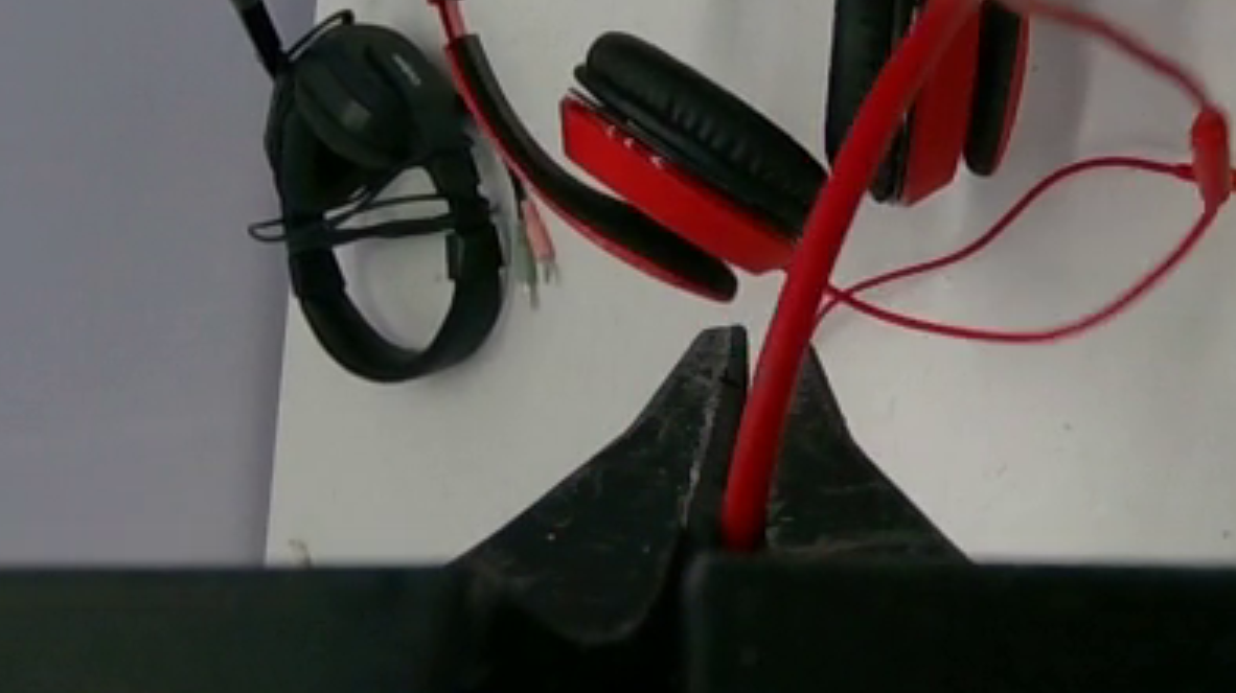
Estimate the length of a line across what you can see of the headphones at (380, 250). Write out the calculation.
Actual span ~ 19.6 cm
Edges: (317, 26), (416, 379)
Span in pixels = sqrt((416 - 317)**2 + (379 - 26)**2) = 367 px
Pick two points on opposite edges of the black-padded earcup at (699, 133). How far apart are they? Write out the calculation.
Actual span ~ 2.4 cm
Edges: (678, 165), (727, 92)
Span in pixels = sqrt((727 - 678)**2 + (165 - 92)**2) = 88 px
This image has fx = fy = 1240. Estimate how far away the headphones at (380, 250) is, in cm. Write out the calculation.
Distance = focal length * actual span / span in pixels = 1240 * 19.6 / 367 = 66.2 cm
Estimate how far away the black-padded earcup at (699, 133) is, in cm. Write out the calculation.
Distance = focal length * actual span / span in pixels = 1240 * 2.4 / 88 = 33.8 cm
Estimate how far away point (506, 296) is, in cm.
66.2
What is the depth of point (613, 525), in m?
0.088
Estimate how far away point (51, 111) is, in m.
0.694
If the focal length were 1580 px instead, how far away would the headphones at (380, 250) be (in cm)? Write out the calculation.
Distance = focal length * actual span / span in pixels = 1580 * 19.6 / 367 = 84.4 cm
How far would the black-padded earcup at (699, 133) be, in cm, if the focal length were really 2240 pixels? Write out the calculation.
Distance = focal length * actual span / span in pixels = 2240 * 2.4 / 88 = 61.1 cm
